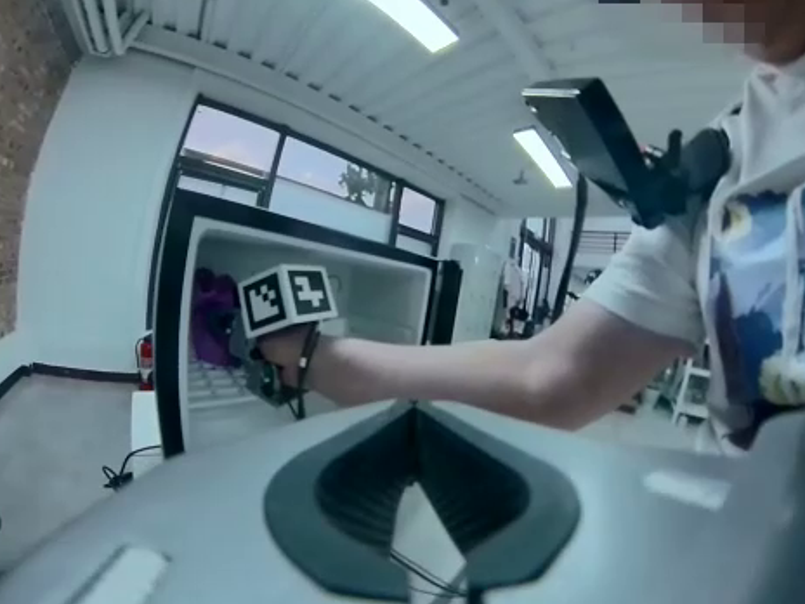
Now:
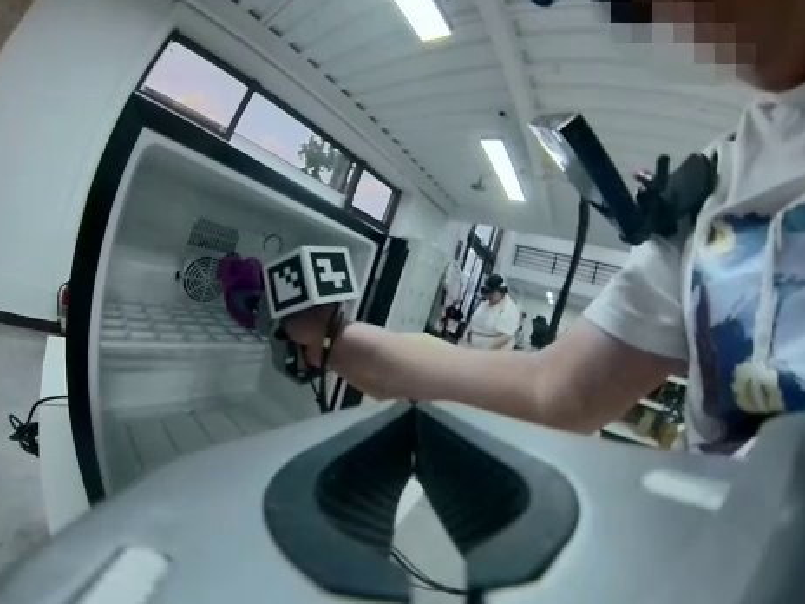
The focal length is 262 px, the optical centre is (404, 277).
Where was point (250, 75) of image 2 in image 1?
[279, 121]
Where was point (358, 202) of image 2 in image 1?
[404, 219]
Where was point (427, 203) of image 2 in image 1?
[473, 207]
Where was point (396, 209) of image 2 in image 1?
[442, 219]
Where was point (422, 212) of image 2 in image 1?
[469, 217]
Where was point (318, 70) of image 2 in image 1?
[340, 102]
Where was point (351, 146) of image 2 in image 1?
[387, 167]
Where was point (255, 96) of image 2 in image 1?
[288, 139]
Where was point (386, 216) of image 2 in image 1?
[434, 227]
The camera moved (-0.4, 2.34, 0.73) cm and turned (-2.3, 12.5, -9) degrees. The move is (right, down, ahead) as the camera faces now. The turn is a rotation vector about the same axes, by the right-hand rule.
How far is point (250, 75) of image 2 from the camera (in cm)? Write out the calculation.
Same point in image 1: (279, 121)
Lens distortion: too large to triangulate
Estimated depth ≈ 171.8 cm
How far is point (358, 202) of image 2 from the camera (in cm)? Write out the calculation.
Same point in image 1: (404, 219)
Lens distortion: small
Without the rotation = (404, 219) rotated by (2.3, -12.5, 9) degrees = (356, 203)
Shift in x = 356 - 358 = -2 px, too small to triangulate
Estimated depth ≈ 312.7 cm
